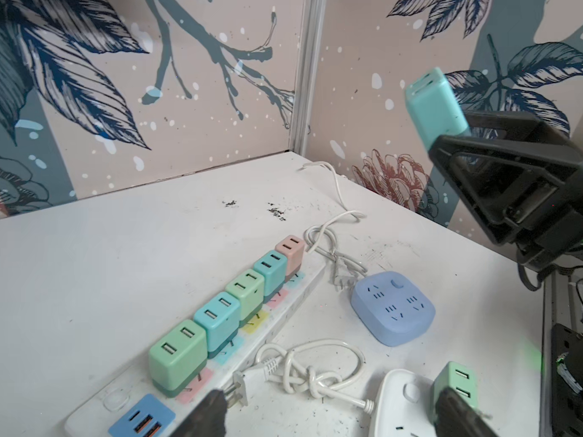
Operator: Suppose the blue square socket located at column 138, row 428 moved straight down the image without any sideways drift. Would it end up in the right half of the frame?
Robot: no
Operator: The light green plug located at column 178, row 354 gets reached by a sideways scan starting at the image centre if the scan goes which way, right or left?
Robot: left
